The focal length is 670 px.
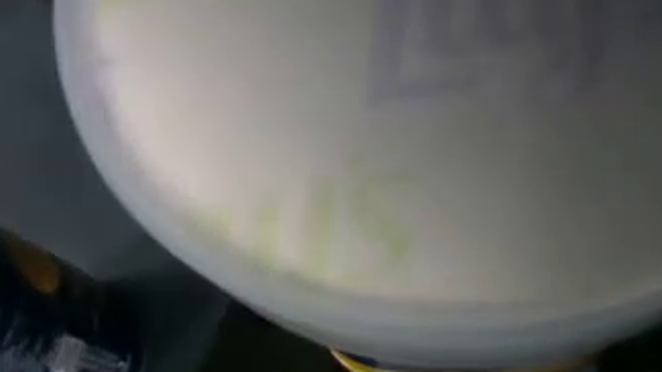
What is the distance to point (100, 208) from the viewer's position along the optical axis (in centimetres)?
33.9

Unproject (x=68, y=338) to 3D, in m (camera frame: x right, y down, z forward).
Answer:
(-0.088, 0.051, 0.246)

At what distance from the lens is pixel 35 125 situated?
36.7 centimetres

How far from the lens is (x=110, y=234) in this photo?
332 millimetres

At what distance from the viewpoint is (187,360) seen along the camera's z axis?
300mm

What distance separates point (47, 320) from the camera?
235 millimetres

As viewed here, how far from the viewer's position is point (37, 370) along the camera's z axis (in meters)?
0.236

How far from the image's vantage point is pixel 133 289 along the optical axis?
0.319 metres

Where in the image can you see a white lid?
(474,49)

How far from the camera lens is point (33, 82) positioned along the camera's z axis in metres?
0.380
